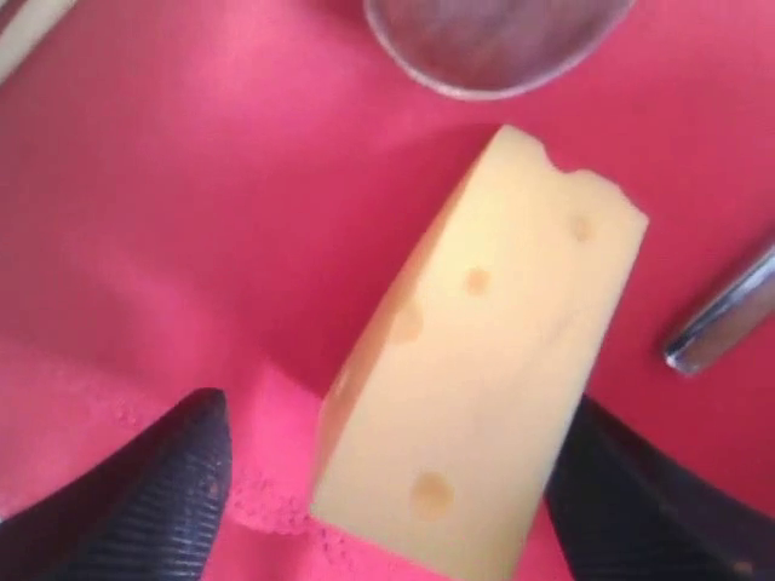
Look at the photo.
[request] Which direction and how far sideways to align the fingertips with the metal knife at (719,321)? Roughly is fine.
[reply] 0.06 m to the right
